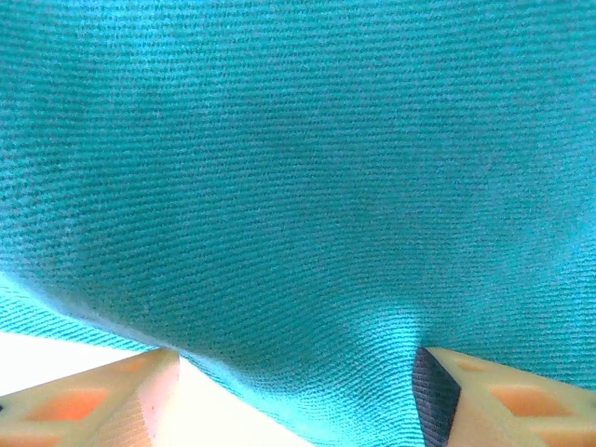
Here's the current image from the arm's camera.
Distance between point (325,279) and the pants at (298,168) please
A rough figure will do.
Answer: It's about 1 inch.
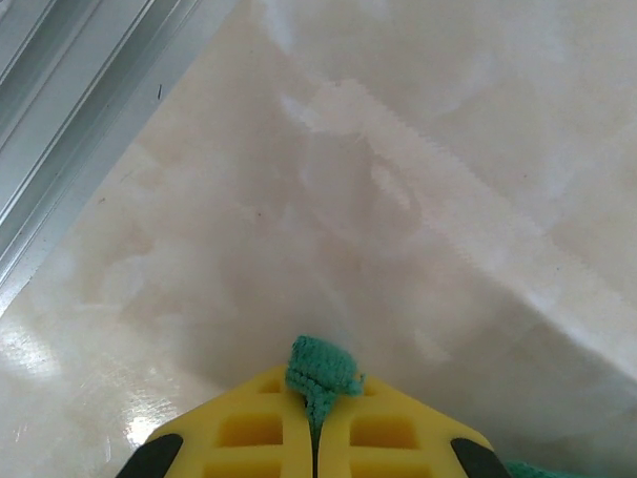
Distance between point (125,85) and the green pants at (322,377) please
A rough figure will do.
Answer: It's about 3 inches.
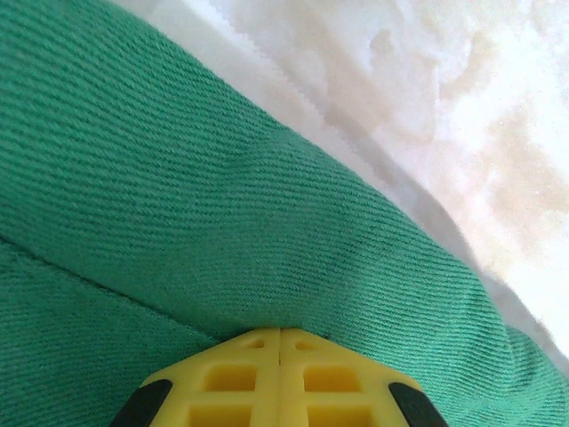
Distance between point (453,314) and point (282,75) please
A rough figure will do.
Answer: It's about 3 inches.
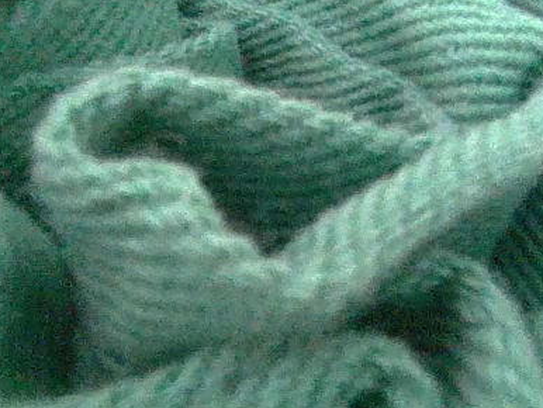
Distance between point (244,52) and point (183,308) please
A rough figure will do.
Answer: It's about 2 inches.
